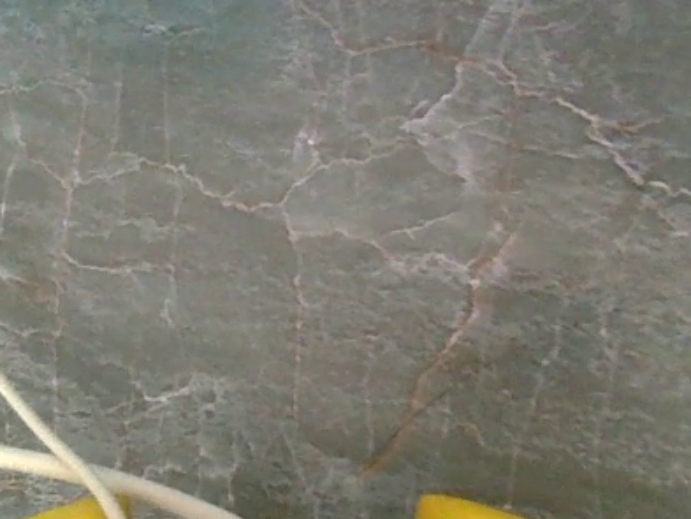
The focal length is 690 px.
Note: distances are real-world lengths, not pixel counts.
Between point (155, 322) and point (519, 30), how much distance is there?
7.3 cm

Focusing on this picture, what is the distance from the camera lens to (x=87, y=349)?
0.115 m

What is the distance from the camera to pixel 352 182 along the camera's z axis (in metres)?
0.108

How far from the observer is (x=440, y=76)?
0.107 meters

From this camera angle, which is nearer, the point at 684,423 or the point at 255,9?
the point at 684,423

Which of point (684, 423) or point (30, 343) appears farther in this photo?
point (30, 343)

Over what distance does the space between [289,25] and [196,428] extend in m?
0.068

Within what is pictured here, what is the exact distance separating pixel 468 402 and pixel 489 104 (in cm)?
4.4

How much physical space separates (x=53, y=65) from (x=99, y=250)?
0.121ft

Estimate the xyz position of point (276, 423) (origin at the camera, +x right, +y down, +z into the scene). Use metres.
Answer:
(-0.011, 0.026, 0.106)

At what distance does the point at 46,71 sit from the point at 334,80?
0.184 feet

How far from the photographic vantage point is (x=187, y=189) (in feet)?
0.375

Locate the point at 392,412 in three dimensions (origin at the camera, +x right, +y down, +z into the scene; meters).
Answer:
(0.007, 0.023, 0.103)

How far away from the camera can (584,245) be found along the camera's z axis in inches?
3.92

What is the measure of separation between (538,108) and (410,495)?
0.194 ft

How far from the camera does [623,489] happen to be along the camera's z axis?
9.5 centimetres

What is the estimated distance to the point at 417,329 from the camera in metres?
0.103

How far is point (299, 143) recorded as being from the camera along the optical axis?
11.1 centimetres

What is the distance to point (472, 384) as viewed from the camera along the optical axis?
0.330ft

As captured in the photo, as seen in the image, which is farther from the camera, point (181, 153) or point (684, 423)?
point (181, 153)

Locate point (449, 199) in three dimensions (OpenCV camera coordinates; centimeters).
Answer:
(1.5, -0.9, 10.4)
